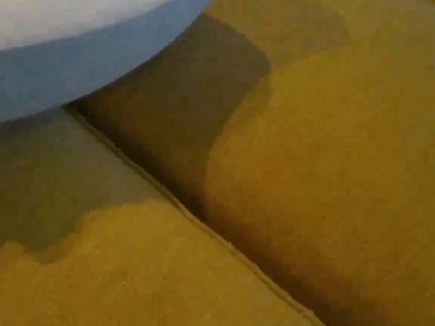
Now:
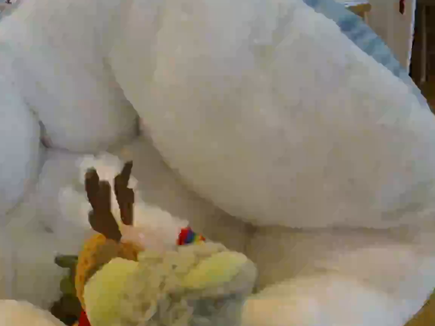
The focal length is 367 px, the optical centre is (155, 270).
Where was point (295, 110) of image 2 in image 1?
out of view
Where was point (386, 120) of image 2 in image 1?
out of view
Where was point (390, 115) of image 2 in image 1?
out of view
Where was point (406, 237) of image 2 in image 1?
out of view
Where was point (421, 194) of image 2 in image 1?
out of view
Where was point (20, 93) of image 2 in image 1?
out of view
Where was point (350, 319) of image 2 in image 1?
out of view
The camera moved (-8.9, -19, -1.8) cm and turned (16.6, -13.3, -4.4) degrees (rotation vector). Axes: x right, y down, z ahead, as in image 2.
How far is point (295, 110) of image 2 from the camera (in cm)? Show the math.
Same point in image 1: out of view, so can't triangulate
Estimated depth ≈ 26.3 cm
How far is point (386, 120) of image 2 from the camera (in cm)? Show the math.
Same point in image 1: out of view, so can't triangulate
Estimated depth ≈ 25.5 cm
